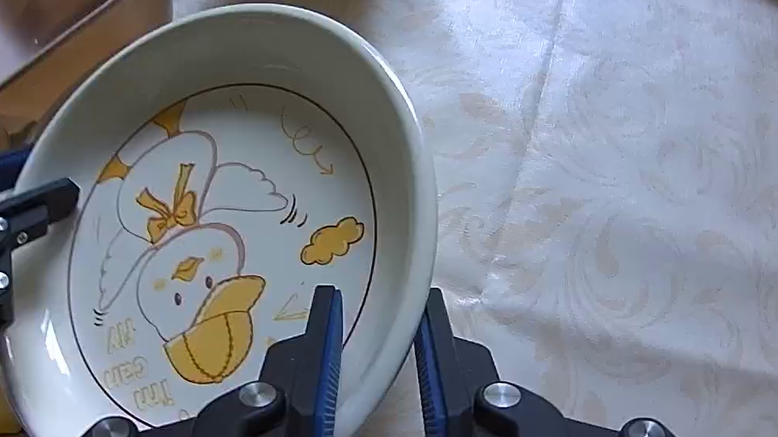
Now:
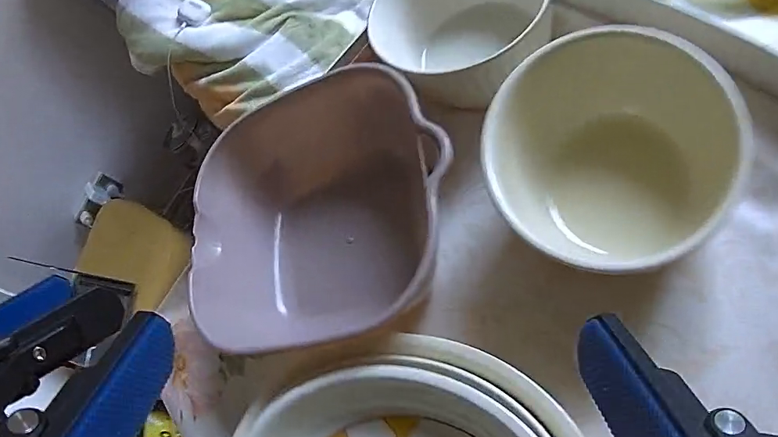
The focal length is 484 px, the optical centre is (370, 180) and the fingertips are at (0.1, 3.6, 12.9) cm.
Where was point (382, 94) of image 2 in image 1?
out of view
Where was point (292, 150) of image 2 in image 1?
out of view
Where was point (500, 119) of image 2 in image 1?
out of view
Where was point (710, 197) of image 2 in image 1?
out of view
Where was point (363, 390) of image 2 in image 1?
[123, 85]
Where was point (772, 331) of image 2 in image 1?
out of view
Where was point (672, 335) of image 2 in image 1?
[398, 2]
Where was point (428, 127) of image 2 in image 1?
out of view
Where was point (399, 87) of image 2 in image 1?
out of view
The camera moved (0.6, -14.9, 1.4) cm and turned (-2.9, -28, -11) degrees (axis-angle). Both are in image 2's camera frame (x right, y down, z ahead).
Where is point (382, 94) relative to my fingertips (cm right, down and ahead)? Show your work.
Match in image 1: out of view, so can't triangulate
Estimated depth ≈ 24.4 cm
Right of the camera = (x - centre x) * depth / focal length = (382 - 370) * 24.4 / 484 = 0.6 cm
Down from the camera = (y - centre y) * depth / focal length = (94 - 180) * 24.4 / 484 = -4.3 cm
From the fingertips = (right, down, depth) - fingertips = (0.6, -4.3, 24.4) - (0.1, 3.6, 12.9) = (0.5, -7.9, 11.5) cm
Between the fingers? no
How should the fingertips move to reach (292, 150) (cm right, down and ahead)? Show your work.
Match in image 1: out of view, so can't triangulate
Estimated depth ≈ 29.1 cm
Right of the camera = (x - centre x) * depth / focal length = (292 - 370) * 29.1 / 484 = -4.7 cm
Down from the camera = (y - centre y) * depth / focal length = (150 - 180) * 29.1 / 484 = -1.8 cm
From the fingertips = (right, down, depth) - fingertips = (-4.7, -1.8, 29.1) - (0.1, 3.6, 12.9) = (-4.8, -5.4, 16.2) cm
Between the fingers? no
